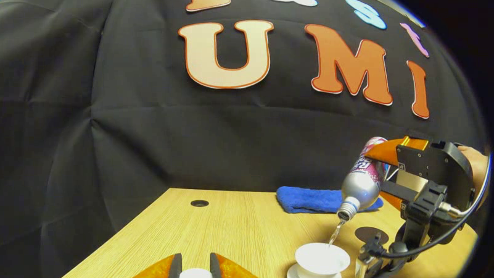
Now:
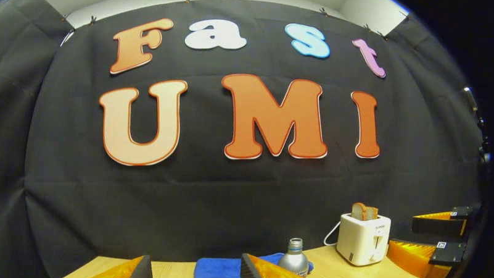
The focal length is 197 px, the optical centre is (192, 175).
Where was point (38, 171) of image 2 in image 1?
[107, 99]
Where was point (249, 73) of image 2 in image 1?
[326, 26]
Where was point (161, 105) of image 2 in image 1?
[249, 39]
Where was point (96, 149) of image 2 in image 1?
[176, 76]
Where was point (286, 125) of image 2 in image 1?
[361, 72]
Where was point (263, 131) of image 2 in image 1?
[343, 73]
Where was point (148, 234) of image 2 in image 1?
[233, 161]
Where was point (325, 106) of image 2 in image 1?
[389, 65]
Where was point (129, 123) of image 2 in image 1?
[216, 51]
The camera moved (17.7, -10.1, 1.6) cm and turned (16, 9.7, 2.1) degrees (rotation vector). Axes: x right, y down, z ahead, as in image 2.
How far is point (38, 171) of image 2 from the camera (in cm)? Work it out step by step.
Match in image 1: (107, 99)
Lens distortion: too large to triangulate
Estimated depth ≈ 57.1 cm
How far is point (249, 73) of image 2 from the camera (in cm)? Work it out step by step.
Match in image 1: (326, 26)
Lens distortion: too large to triangulate
Estimated depth ≈ 57.7 cm
